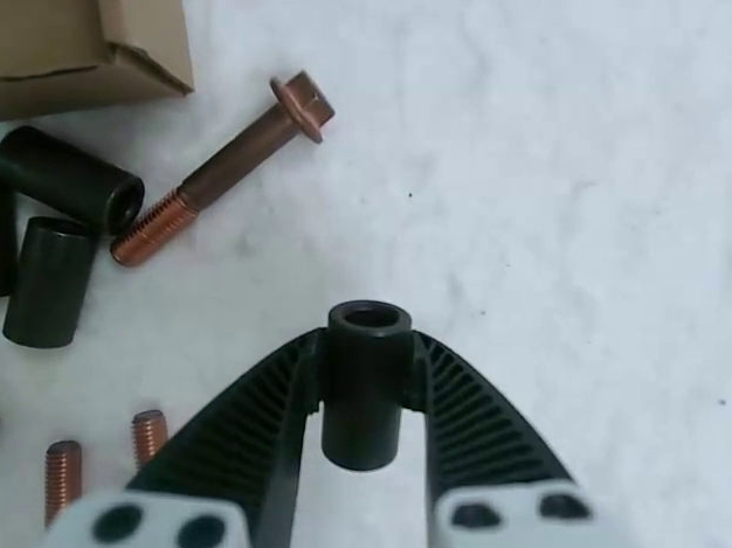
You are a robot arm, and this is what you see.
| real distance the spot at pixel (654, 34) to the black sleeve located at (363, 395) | 4.9 in. |
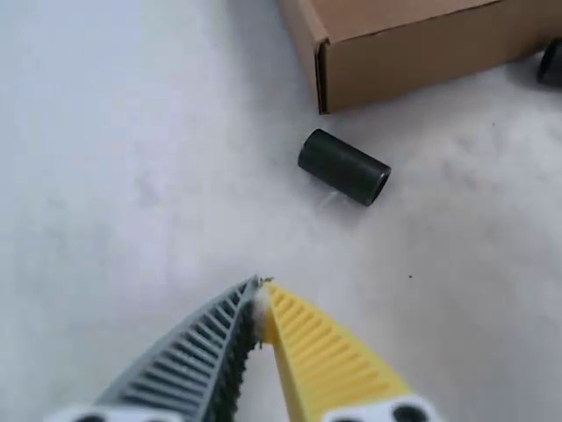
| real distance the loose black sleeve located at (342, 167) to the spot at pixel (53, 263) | 5.6 in. |
